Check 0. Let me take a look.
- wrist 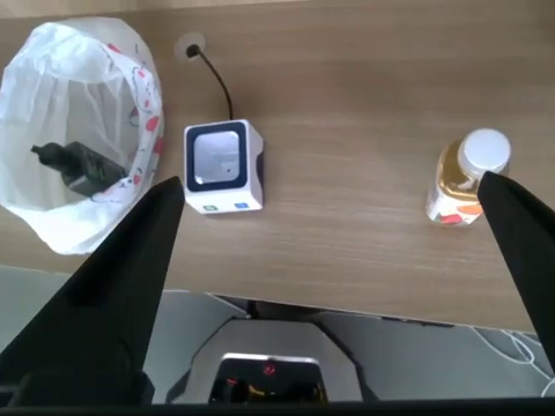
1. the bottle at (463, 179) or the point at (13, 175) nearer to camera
The bottle at (463, 179).
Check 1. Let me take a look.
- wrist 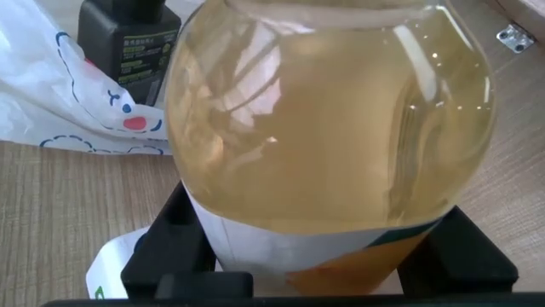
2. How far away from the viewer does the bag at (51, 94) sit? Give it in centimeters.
~18.1 cm.
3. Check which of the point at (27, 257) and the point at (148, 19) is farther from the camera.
The point at (148, 19).
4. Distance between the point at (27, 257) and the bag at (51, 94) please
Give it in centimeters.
~10.1 cm.
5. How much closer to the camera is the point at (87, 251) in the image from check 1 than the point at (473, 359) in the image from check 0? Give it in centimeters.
88.0 cm.
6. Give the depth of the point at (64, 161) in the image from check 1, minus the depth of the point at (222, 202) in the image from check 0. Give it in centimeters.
-30.9 cm.
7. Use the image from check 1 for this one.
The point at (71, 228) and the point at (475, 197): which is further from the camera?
The point at (475, 197).
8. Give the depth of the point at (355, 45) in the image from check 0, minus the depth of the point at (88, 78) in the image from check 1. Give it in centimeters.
40.9 cm.
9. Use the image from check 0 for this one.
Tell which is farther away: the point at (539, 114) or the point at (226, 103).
The point at (226, 103).
